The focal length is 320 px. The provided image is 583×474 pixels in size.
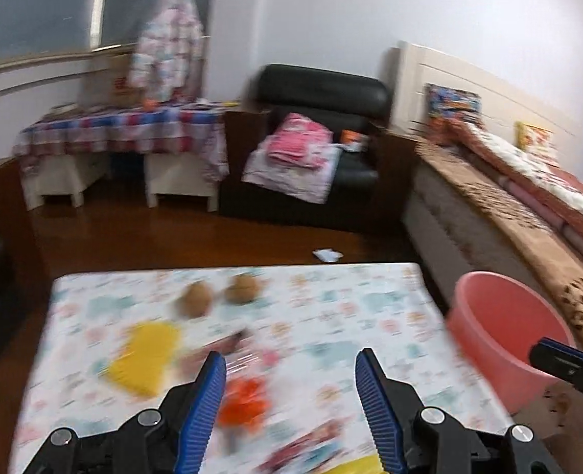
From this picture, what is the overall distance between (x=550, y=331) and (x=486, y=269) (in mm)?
491

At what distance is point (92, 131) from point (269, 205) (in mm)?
1012

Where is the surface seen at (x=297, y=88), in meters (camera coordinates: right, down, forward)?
(0.031, -0.874, 1.701)

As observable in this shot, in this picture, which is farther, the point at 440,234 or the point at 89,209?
the point at 89,209

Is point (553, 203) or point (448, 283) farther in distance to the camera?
point (448, 283)

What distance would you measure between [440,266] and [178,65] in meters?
1.637

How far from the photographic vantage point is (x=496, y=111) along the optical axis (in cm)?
170.3

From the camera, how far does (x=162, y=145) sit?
138.2 cm

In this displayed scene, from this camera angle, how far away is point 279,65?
68.58 inches

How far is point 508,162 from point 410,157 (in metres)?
0.464

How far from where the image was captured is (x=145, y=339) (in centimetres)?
27.8

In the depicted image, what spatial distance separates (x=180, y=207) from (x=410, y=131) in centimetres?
145.2

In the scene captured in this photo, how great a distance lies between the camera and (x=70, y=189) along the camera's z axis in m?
1.523

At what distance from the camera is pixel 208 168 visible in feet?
4.678

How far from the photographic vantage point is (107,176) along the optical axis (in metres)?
1.888

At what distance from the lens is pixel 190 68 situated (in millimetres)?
1554

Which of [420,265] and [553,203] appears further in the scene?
[420,265]

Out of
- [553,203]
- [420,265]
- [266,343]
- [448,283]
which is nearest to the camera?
[266,343]

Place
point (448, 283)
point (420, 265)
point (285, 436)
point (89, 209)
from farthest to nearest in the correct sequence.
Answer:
point (89, 209) > point (420, 265) > point (448, 283) > point (285, 436)

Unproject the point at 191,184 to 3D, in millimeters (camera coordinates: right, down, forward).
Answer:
(-504, -277, 1539)

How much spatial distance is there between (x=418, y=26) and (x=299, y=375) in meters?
2.185

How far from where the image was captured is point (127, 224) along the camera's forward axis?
1.443 m

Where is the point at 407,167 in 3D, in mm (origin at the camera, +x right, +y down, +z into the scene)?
(538, -336, 1385)
